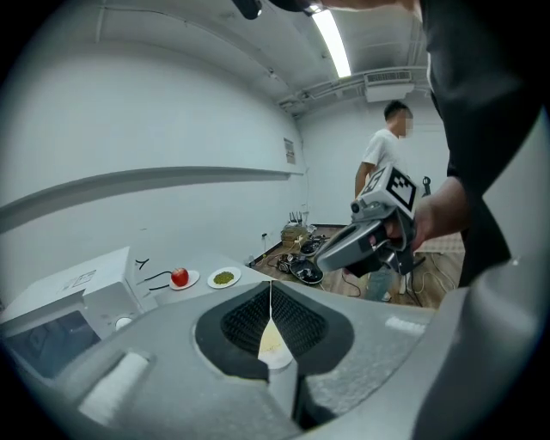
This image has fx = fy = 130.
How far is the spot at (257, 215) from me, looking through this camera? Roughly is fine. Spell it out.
Two hundred seven centimetres

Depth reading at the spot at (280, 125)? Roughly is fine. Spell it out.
Two hundred thirty-nine centimetres

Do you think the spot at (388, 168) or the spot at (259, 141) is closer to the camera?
The spot at (388, 168)

